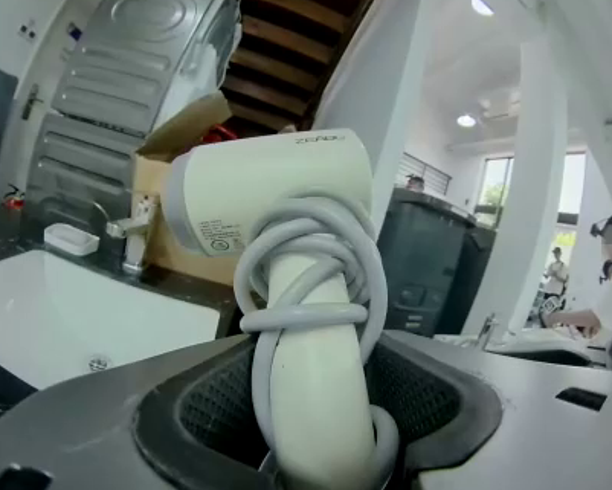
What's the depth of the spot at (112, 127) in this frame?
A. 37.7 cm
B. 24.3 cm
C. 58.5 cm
C

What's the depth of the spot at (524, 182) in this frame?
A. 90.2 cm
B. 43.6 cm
A

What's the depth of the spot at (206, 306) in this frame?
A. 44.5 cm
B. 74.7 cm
A

